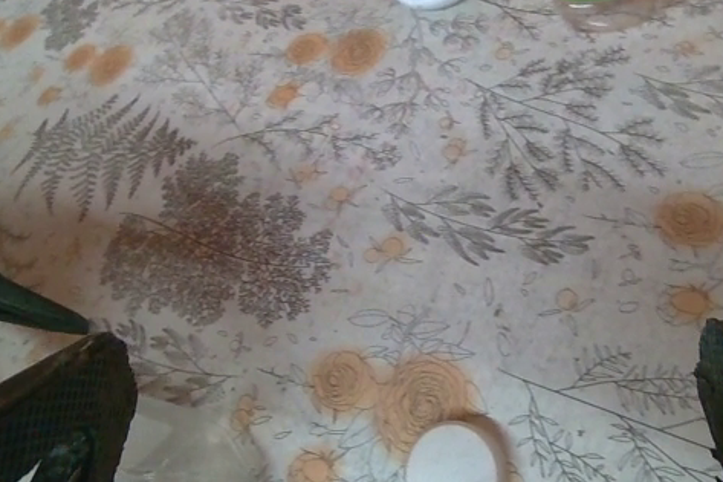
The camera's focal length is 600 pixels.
Aligning the TCP with the white cap at pixel column 456, row 464 requires a shift to the right.
Per the wrist feed, pointing the jaws at the white cap at pixel column 456, row 464 needs a move down.
